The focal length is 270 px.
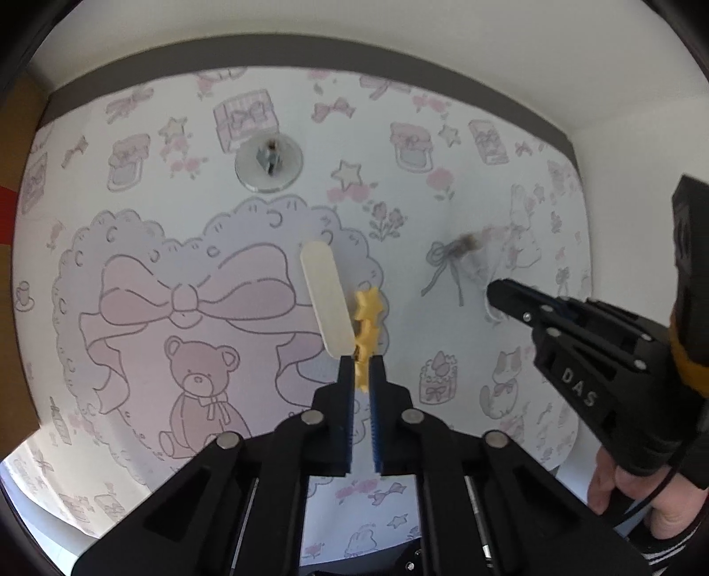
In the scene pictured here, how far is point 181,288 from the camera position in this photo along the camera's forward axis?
0.135m

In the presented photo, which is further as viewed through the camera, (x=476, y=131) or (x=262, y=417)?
(x=476, y=131)

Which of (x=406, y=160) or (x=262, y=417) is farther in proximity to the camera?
(x=406, y=160)

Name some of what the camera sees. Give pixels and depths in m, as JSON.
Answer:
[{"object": "upright bolt", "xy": [269, 161], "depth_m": 0.151}, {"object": "plug", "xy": [465, 242], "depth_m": 0.212}, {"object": "cream oblong strip", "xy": [325, 301], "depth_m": 0.166}, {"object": "patterned mat", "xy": [177, 222], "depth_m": 0.132}]

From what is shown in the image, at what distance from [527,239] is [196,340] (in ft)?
0.992

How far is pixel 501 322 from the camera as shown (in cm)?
22.7

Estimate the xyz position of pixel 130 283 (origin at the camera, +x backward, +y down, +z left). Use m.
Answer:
(-0.121, -0.010, 0.136)

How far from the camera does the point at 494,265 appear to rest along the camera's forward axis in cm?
22.5

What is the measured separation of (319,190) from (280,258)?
0.051 metres

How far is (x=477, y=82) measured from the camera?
0.218m

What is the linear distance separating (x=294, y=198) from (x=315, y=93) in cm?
8.9

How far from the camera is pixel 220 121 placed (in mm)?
135

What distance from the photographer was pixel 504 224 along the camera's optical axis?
23.0 cm

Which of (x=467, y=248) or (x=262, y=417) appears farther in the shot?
(x=467, y=248)

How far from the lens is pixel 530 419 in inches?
9.69

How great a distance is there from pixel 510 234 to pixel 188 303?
27.2 cm

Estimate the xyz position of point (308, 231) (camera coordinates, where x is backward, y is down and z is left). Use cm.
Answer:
(-16.4, -4.2, 3.1)

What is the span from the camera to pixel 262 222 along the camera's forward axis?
0.153 m
